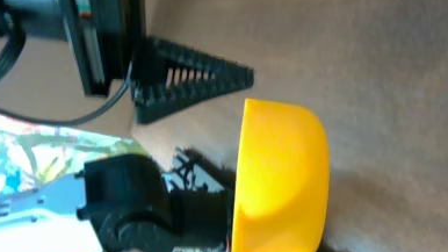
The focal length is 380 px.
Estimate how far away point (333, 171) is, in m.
0.324
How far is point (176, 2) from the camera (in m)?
0.711
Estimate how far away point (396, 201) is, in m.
0.270
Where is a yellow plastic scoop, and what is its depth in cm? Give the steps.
Position in the image: (282, 159)
Opposite edges: (234, 203), (326, 210)
Size in the image = √((326 − 234)² + (210 − 203)²) = 92 px
Real size ≈ 2.7 cm
Distance = focal length × real size / size in the image = 380 × 2.7 / 92 = 11.2 cm
